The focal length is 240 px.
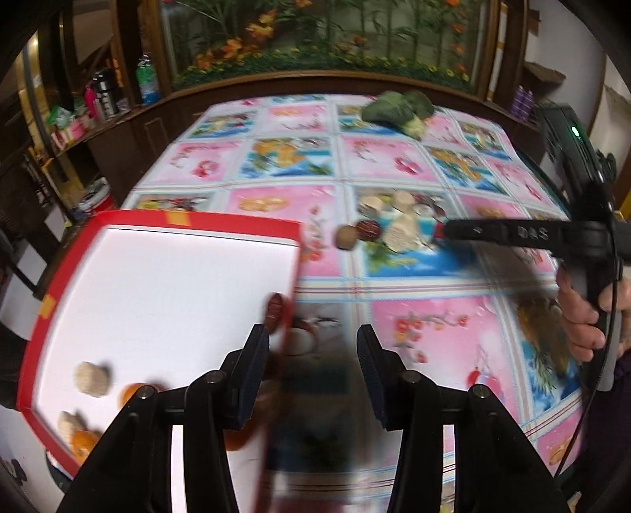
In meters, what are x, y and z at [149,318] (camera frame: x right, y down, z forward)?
(-0.135, 0.042, 0.165)

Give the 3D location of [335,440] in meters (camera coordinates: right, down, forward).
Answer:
(0.014, 0.110, 0.125)

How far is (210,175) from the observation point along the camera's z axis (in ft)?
0.976

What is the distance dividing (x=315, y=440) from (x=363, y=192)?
0.245 metres

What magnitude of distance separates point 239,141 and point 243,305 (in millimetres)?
310

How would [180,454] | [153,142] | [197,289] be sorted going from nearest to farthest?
[180,454] → [197,289] → [153,142]

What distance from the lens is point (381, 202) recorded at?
0.735 feet

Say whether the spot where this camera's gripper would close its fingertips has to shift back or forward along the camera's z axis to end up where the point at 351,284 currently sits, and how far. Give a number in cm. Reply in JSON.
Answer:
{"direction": "forward", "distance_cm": 6.5}

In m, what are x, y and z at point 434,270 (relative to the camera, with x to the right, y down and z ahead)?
(0.110, 0.002, 0.202)

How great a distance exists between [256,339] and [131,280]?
0.564 feet

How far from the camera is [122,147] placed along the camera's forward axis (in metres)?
0.941

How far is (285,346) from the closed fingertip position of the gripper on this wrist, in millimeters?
44

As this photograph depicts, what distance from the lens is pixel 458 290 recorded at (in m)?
0.189

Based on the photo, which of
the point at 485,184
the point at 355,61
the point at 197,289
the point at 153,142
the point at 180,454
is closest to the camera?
the point at 180,454

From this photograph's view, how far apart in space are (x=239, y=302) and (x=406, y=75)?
4.512ft

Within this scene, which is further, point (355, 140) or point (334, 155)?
point (355, 140)

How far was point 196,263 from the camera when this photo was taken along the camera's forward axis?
0.200m

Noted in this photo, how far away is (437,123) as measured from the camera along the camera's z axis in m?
0.415

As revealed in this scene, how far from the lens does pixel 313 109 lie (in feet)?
1.400

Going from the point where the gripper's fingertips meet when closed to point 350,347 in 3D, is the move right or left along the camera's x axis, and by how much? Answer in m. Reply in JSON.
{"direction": "right", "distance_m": 0.027}

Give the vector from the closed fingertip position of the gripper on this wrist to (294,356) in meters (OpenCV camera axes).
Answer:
(-0.013, 0.027, 0.031)

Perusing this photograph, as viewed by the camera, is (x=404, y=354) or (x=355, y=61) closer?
(x=404, y=354)

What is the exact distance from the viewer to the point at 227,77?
903mm

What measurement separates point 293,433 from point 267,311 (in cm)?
8.6

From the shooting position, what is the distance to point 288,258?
20.5 cm

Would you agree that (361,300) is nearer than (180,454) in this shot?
No

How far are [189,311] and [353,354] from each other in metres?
0.129
